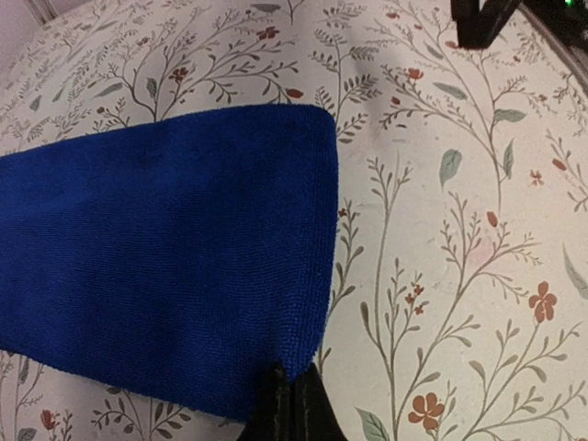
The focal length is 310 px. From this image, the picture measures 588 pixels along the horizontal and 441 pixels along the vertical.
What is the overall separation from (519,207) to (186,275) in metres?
0.164

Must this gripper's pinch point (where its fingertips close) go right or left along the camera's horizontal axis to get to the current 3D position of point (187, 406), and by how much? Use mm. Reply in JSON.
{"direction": "left", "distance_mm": 43}

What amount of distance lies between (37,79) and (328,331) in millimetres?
405

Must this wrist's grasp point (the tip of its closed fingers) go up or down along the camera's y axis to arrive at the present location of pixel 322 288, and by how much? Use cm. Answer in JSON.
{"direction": "up", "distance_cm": 2.6}

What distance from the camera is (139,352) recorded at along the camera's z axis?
11.6 centimetres

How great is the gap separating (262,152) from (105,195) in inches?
3.55

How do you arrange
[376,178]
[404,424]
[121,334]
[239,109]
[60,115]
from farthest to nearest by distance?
1. [60,115]
2. [239,109]
3. [376,178]
4. [121,334]
5. [404,424]

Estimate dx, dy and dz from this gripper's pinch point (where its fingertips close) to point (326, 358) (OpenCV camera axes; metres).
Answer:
(0.014, 0.004, 0.021)

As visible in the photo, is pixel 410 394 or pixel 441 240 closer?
pixel 410 394

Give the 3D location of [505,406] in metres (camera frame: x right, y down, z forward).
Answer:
(0.090, 0.080, 0.093)

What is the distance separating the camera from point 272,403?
68 millimetres

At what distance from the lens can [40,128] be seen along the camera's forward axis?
211mm

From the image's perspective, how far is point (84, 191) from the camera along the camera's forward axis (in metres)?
0.155

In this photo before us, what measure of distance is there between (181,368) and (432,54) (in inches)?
9.42

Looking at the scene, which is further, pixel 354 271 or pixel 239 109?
pixel 239 109

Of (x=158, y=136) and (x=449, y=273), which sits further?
(x=158, y=136)

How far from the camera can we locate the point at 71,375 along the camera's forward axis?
0.118 m

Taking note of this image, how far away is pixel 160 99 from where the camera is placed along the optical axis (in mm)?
195

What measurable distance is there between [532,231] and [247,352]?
144 millimetres

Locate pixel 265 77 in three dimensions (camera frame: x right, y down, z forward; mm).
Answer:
(-16, -90, 190)

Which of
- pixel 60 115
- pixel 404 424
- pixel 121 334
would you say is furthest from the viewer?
pixel 60 115

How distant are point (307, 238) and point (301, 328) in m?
0.037

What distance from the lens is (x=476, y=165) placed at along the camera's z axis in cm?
14.4

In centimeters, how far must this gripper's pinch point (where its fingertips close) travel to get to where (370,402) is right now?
3.8

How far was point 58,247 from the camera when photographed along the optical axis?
0.141 metres

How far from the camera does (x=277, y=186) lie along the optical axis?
0.139 metres

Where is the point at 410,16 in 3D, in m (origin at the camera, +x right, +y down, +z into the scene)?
(0.099, -0.167, 0.212)
